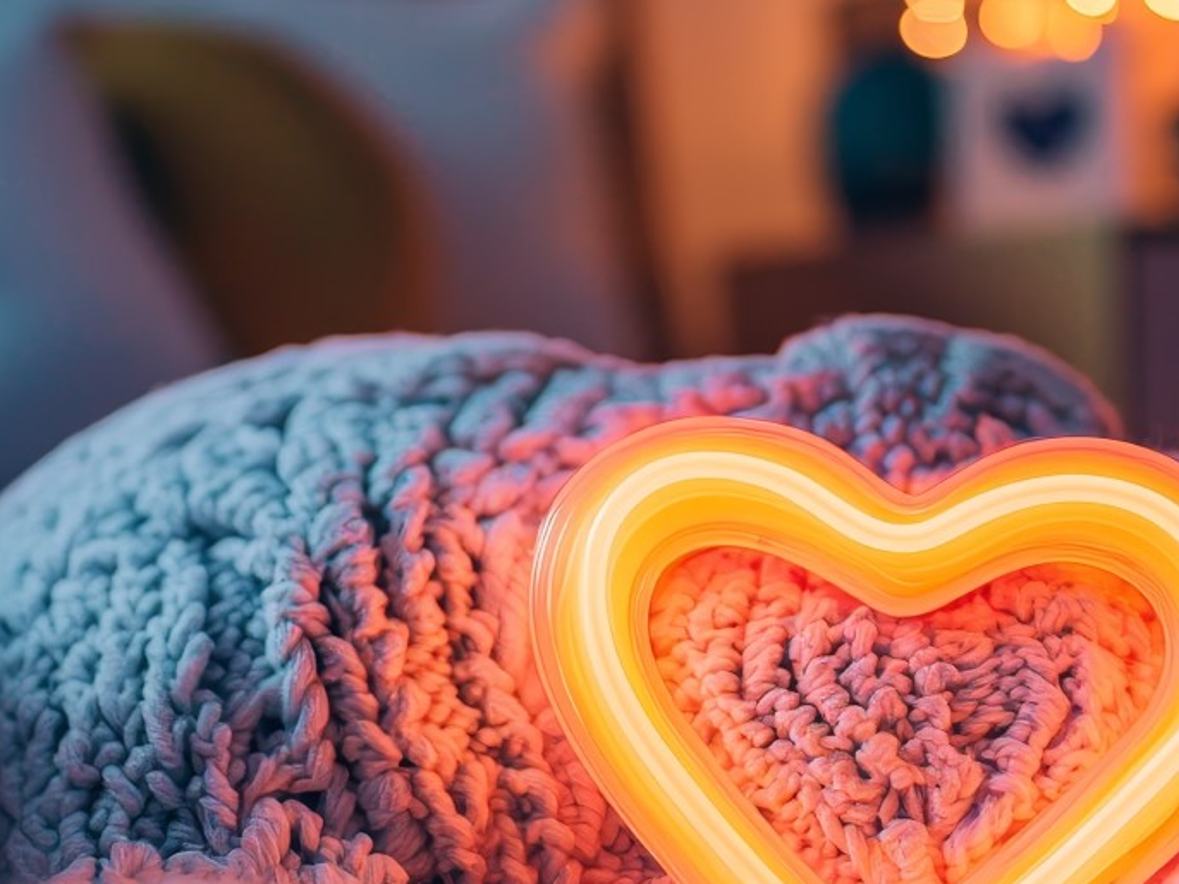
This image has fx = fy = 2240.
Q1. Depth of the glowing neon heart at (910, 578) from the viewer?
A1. 0.663m

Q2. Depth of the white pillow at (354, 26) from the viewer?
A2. 1.546m

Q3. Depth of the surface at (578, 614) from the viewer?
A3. 0.646m

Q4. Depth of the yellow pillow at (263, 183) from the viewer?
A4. 1.352m

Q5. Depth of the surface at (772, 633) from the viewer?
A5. 0.666m

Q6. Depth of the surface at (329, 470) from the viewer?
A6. 0.680m

